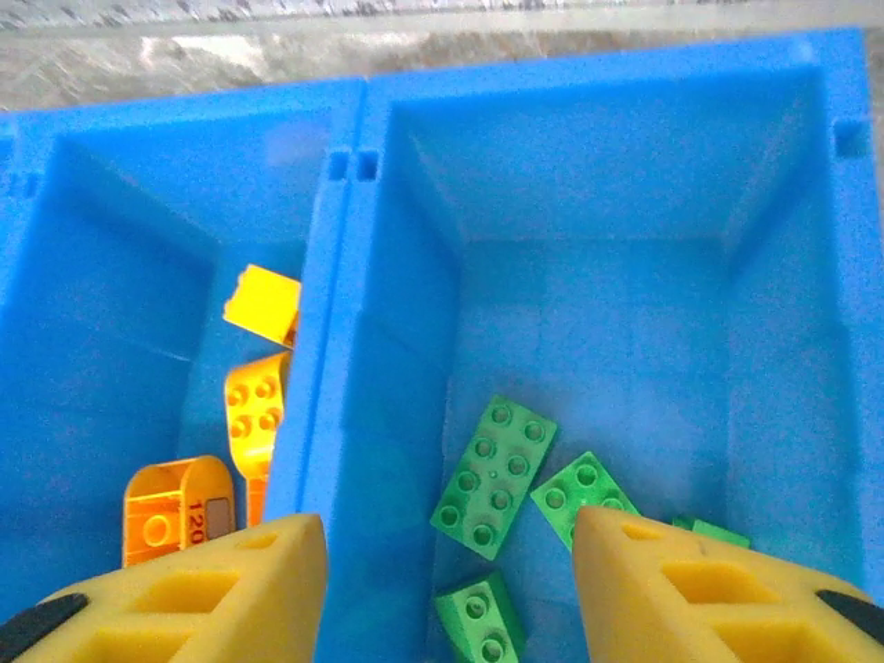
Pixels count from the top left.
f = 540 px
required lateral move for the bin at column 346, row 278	Left
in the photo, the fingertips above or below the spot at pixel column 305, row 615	Above
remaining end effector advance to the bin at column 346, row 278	9.5 cm
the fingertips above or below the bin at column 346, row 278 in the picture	Below
